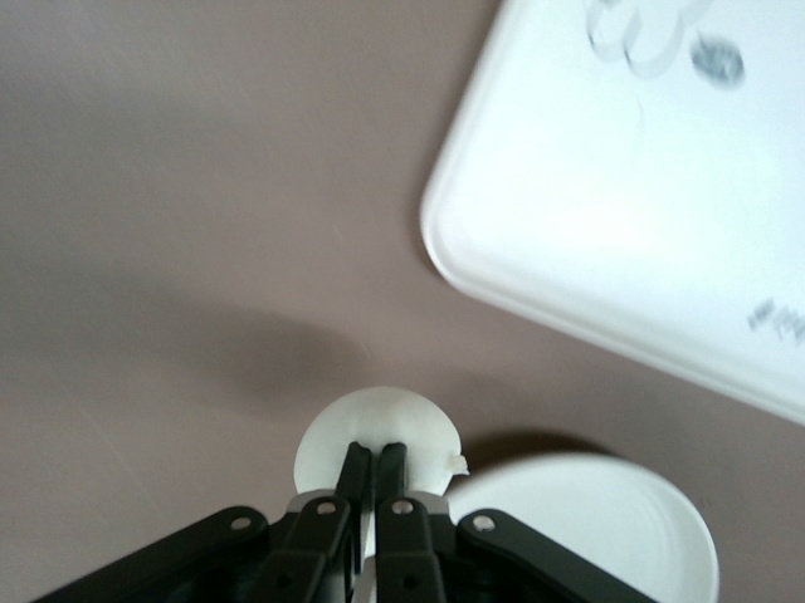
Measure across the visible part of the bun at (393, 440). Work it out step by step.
Real size ≈ 5.6 cm
Edge pixels: (301, 440), (459, 440)
Size in the image = 459 - 301 = 158 px
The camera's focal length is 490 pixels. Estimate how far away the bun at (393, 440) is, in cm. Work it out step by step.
Distance from the camera = focal length · real size / size in the image = 490 · 5.6 / 158 = 17.4 cm
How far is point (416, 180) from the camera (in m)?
0.223
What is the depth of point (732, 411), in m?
0.274
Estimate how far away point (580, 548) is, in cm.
28.3
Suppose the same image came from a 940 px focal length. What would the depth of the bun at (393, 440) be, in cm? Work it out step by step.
Distance from the camera = focal length · real size / size in the image = 940 · 5.6 / 158 = 33.3 cm
